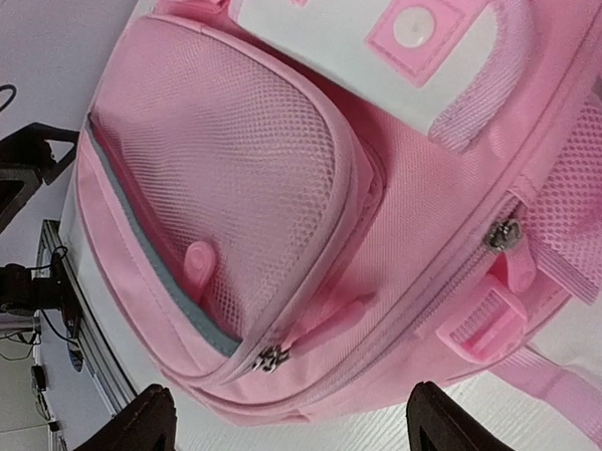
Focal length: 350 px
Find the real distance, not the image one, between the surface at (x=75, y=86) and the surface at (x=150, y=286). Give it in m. 0.628m
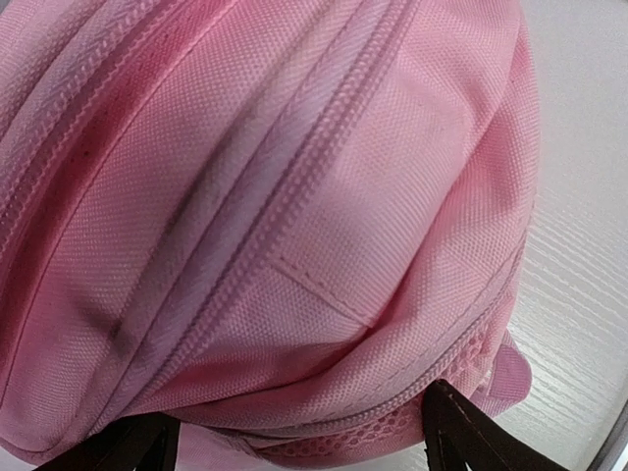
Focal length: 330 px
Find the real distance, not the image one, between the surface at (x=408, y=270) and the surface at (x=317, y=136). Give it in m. 0.038m
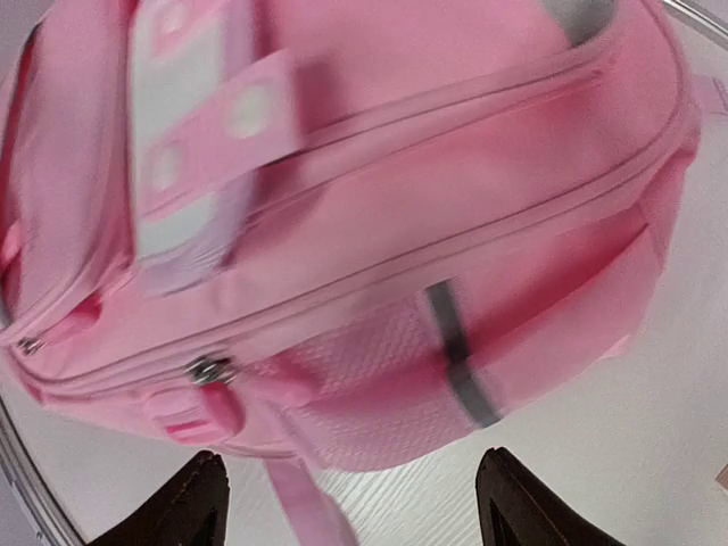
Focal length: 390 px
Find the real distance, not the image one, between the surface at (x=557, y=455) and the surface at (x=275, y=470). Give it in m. 0.172m
